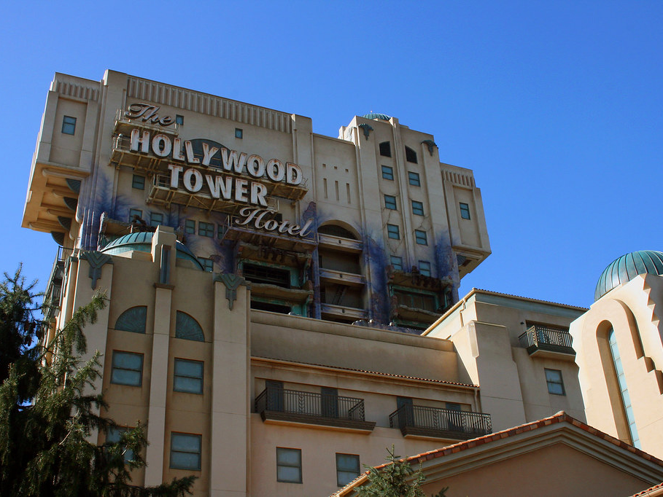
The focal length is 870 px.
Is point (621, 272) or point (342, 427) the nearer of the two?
point (621, 272)

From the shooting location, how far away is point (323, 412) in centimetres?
3712

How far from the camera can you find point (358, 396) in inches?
1546

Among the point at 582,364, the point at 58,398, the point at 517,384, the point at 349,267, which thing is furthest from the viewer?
the point at 349,267

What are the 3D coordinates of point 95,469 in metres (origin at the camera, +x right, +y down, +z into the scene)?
(-4.76, 4.45, 17.46)

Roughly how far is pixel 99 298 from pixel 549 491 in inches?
466

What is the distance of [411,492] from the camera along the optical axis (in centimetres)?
1624

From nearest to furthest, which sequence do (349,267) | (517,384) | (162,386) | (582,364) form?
(582,364), (162,386), (517,384), (349,267)

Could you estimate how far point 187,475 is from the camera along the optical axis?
32422 millimetres

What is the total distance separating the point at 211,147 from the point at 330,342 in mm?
23421

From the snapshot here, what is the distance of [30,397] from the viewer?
18390mm

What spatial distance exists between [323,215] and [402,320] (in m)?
9.63

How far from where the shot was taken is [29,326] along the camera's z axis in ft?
65.0

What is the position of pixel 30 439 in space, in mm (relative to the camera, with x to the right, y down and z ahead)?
(-6063, 3848, 17489)

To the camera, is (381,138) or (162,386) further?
(381,138)

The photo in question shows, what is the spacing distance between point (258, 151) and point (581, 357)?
133 feet

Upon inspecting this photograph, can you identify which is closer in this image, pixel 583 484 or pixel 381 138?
pixel 583 484

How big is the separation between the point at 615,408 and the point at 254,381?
652 inches

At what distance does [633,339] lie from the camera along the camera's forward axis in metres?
25.4

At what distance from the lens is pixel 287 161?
213ft

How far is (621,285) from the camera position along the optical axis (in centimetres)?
2720

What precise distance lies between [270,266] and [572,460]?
3966cm

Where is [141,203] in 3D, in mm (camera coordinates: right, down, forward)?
(-12654, -2982, 57722)
